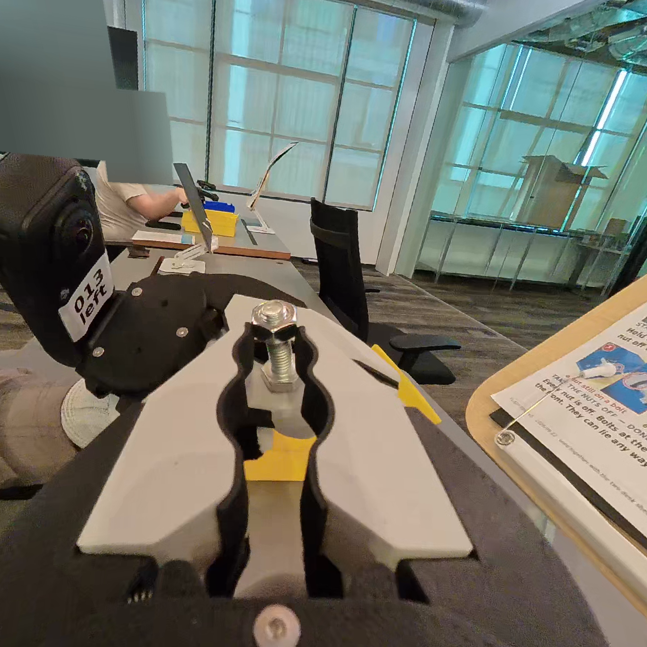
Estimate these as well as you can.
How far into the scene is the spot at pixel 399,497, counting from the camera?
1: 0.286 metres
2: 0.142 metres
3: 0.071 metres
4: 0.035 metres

3

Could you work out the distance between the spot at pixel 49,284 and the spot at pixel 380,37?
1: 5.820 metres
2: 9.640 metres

1

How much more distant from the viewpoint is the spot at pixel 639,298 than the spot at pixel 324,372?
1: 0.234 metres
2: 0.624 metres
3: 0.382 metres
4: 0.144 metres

1

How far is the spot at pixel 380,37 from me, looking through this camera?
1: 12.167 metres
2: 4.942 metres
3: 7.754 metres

2

